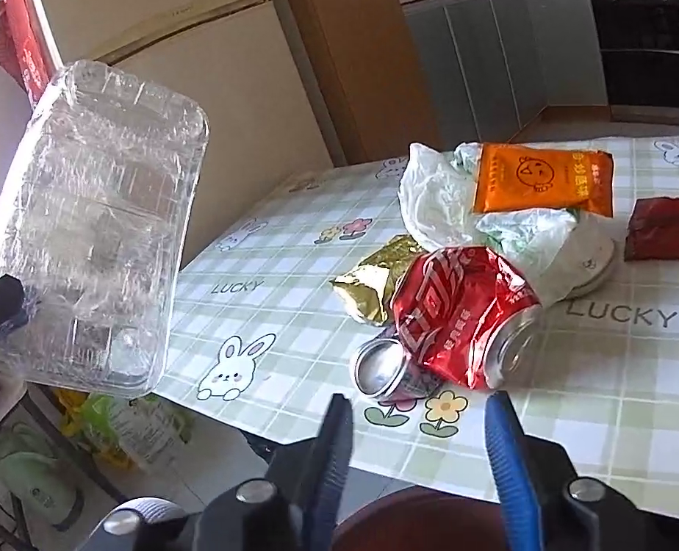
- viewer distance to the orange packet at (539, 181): 340 mm.
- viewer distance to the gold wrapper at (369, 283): 450 mm.
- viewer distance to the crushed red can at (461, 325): 322 mm.
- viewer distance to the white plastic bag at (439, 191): 388 mm.
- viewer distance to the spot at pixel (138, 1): 672 mm.
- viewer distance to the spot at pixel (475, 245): 320 mm.
